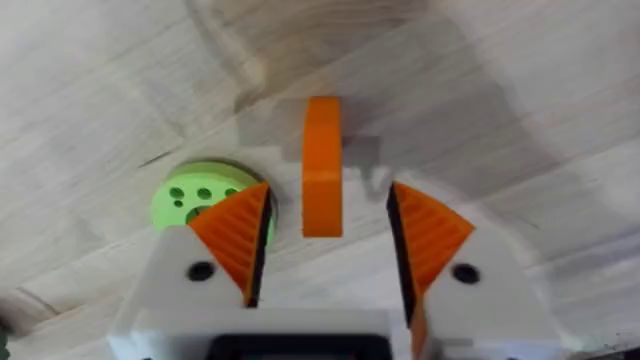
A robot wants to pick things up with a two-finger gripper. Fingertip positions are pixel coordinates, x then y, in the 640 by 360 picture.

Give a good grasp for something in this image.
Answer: [[283, 171], [362, 170]]

